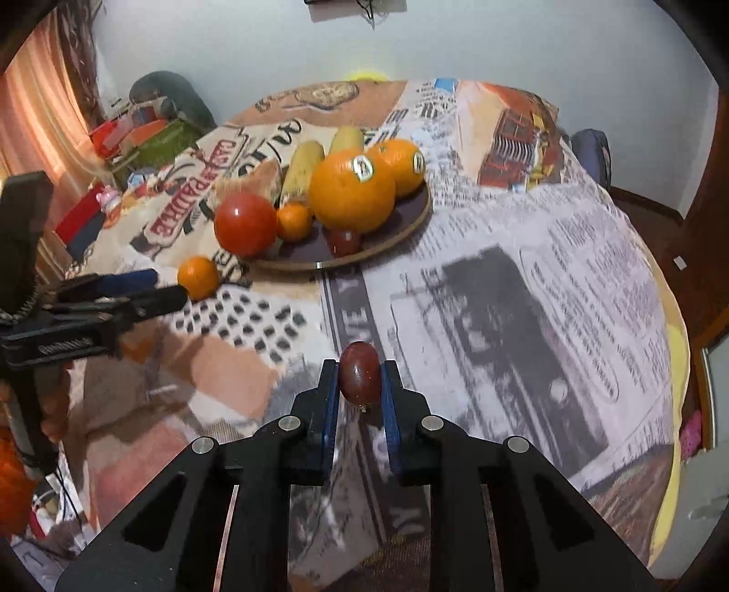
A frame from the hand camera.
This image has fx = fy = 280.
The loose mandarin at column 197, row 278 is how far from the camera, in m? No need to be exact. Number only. 0.20
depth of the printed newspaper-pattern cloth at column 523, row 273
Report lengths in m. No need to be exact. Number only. 0.18
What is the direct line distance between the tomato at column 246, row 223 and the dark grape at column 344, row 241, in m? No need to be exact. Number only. 0.07
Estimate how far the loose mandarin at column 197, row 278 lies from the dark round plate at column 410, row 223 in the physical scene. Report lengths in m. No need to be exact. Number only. 0.17
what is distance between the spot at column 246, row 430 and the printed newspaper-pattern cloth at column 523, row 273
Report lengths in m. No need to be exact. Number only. 0.21
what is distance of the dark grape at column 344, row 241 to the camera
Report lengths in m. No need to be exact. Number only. 0.19
